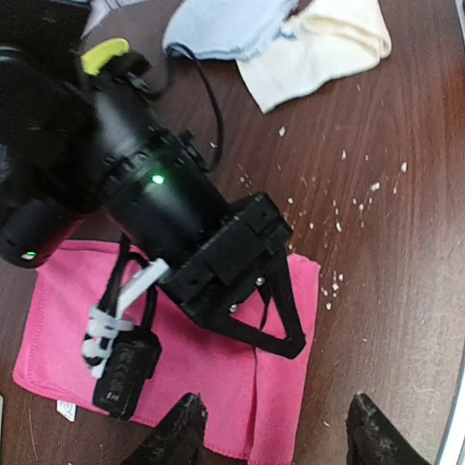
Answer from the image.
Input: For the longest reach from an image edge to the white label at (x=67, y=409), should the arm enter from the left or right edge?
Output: right
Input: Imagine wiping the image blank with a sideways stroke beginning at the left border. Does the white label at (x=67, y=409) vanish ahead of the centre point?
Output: yes
